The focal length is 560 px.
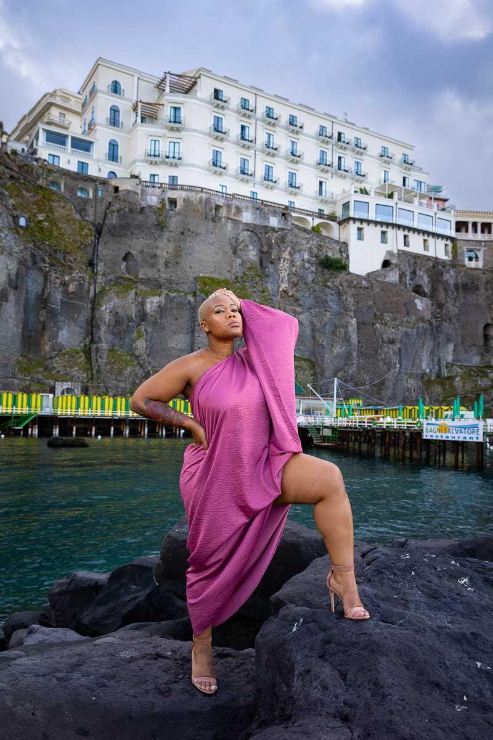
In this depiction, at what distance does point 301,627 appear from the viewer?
9.58 ft

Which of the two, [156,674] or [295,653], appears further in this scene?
[156,674]

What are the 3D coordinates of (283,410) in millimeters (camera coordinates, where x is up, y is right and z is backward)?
(-229, 208, -3201)

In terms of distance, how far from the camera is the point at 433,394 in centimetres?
5916

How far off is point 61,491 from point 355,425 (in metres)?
24.2

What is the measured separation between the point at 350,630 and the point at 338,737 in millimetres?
675

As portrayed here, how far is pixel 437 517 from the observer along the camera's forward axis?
15.0 meters

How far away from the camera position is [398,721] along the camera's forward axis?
2193 millimetres

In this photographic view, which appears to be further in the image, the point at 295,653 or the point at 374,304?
the point at 374,304

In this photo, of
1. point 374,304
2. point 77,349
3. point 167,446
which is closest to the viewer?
point 167,446

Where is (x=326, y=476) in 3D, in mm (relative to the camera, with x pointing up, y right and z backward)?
(-579, 436, -3053)

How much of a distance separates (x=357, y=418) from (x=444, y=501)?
1905 cm

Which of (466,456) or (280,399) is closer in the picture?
(280,399)

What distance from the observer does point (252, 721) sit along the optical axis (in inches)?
115

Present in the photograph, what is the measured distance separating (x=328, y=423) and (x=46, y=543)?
101 ft

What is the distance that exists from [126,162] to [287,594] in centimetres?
5942

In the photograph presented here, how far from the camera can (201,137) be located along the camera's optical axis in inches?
2261

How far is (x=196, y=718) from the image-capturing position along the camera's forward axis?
2.90 meters

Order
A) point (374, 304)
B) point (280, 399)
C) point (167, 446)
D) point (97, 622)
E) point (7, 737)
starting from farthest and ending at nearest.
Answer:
point (374, 304) → point (167, 446) → point (97, 622) → point (280, 399) → point (7, 737)

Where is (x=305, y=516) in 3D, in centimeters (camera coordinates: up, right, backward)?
(-388, 156, -1493)

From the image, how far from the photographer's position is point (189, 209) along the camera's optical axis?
180 feet

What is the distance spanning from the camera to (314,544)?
18.0 feet

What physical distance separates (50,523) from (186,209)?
153ft
